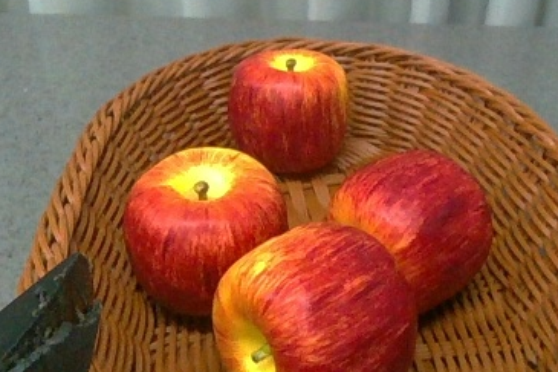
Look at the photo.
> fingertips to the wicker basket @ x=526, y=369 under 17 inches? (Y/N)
Y
